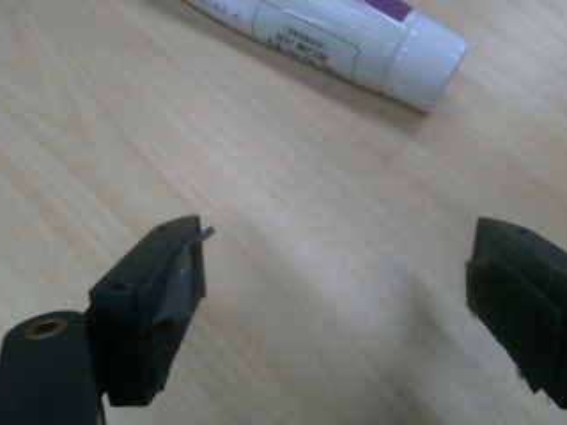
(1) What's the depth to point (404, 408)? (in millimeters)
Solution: That's 109 mm.
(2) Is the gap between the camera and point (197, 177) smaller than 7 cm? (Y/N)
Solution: N.
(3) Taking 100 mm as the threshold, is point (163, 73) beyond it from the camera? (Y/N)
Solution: Y.
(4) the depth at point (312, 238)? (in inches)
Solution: 5.1 in or so.
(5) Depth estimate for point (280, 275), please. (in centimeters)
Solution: I'd say 12.4 cm.
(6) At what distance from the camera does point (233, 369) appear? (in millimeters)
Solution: The depth is 114 mm.
